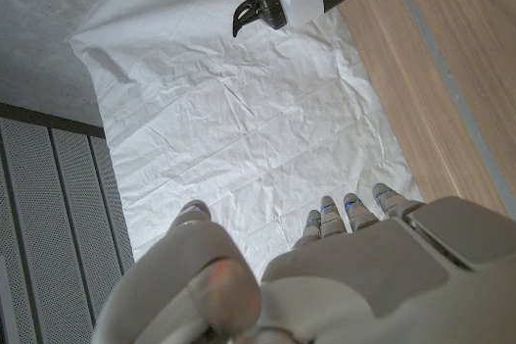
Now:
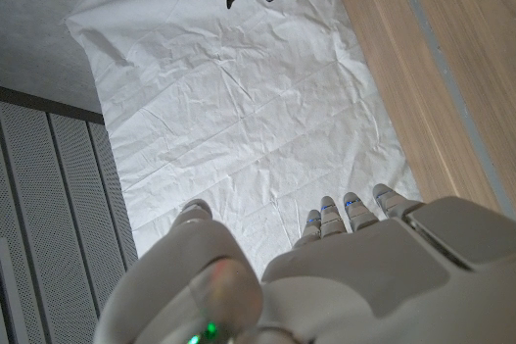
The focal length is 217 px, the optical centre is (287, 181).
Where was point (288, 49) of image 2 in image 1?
[290, 66]
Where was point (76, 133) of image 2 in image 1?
[78, 149]
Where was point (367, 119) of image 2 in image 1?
[372, 135]
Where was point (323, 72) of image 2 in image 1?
[326, 88]
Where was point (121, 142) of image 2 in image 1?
[123, 159]
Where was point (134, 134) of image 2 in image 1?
[136, 151]
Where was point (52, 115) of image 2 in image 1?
[53, 130]
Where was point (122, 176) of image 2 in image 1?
[123, 194]
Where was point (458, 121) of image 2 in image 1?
[471, 145]
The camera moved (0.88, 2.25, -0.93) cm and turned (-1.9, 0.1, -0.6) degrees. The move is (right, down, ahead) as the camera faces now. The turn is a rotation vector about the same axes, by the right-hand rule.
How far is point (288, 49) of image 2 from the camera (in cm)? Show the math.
In image 1: (290, 66)
Lens distortion: small, but non-square pixels can throw off triangulation
Depth ~ 58.3 cm
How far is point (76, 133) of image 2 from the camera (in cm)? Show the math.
In image 1: (78, 149)
Lens distortion: small
With the camera's turn undone = (78, 149) rotated by (1.9, -0.1, 0.6) degrees = (76, 139)
Disparity in y = 139 - 133 = 6 px, too small to triangulate
Depth ~ 132.7 cm
